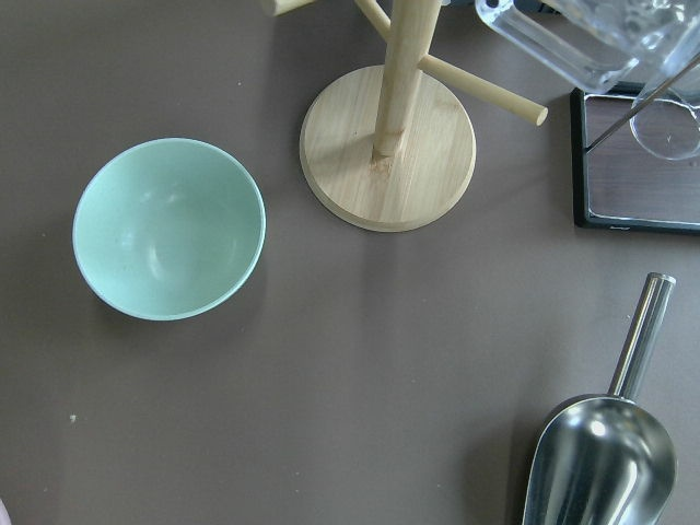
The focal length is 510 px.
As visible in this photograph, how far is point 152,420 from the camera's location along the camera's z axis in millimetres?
381

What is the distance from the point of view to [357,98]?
435 millimetres

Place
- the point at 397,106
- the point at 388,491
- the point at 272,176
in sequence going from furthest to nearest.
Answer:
the point at 272,176 → the point at 388,491 → the point at 397,106

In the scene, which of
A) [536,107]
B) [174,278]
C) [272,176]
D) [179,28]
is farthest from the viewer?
[179,28]

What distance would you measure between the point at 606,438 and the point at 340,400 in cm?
19.5

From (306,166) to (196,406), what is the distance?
0.687 feet

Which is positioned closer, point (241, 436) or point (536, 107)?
point (536, 107)

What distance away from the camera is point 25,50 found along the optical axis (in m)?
0.448

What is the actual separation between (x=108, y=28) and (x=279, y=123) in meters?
0.181

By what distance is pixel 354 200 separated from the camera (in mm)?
414

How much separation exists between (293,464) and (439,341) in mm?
145

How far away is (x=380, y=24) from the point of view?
30.1 centimetres

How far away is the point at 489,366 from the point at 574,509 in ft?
0.369

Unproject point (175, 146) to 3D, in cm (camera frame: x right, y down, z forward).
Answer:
(-13.0, -8.5, 37.3)

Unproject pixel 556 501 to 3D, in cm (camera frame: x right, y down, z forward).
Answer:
(14.5, 17.0, 35.7)

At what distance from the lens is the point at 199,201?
15.91 inches

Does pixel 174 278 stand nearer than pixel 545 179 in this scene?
Yes

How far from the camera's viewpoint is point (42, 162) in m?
0.425

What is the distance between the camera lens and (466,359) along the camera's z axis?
0.399 m

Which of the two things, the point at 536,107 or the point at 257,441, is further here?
the point at 257,441

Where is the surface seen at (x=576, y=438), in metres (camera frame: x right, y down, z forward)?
(0.164, 0.129, 0.367)

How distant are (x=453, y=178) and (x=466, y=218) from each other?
0.035m

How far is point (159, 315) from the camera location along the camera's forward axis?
34.4cm
